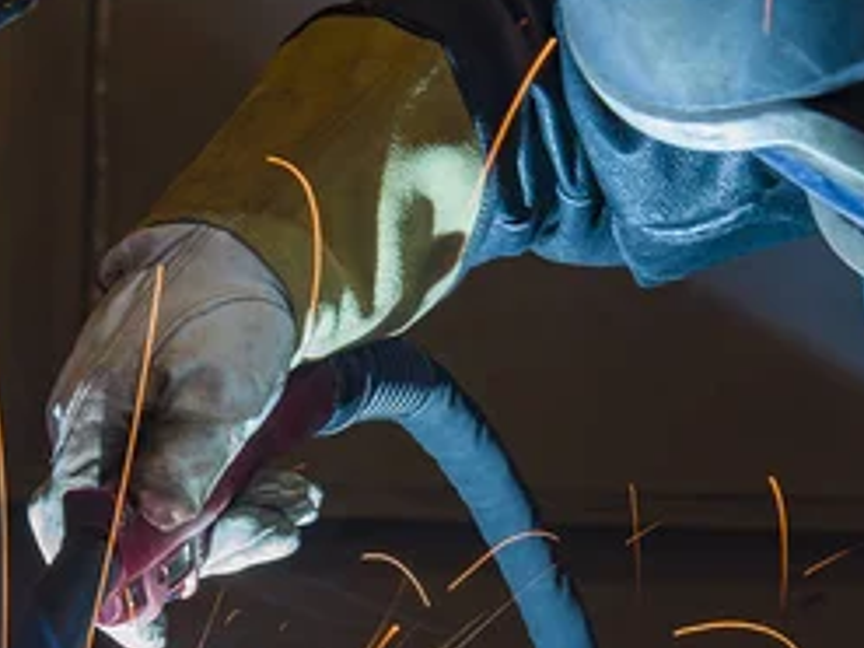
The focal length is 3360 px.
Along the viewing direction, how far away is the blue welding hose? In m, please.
Around 1.77 meters

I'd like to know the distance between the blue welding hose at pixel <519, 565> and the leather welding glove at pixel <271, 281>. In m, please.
Around 0.28 meters

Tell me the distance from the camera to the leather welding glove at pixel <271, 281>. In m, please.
Around 1.56 meters

